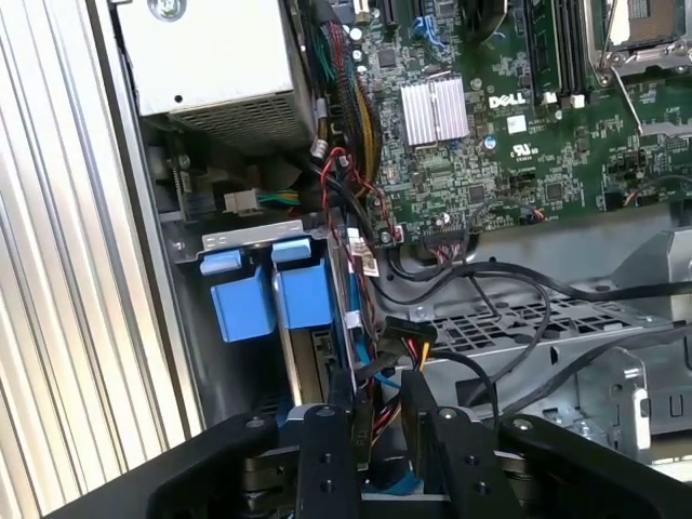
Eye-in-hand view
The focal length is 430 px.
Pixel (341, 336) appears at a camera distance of 20 centimetres.
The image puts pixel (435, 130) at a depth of 31 centimetres.
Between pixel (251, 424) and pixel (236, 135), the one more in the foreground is pixel (251, 424).
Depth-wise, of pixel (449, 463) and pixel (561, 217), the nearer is pixel (449, 463).
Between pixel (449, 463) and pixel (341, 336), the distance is 11 centimetres.
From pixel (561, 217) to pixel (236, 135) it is 24 centimetres.
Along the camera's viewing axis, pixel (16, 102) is 33 centimetres out.
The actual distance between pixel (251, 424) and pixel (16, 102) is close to 37 centimetres.
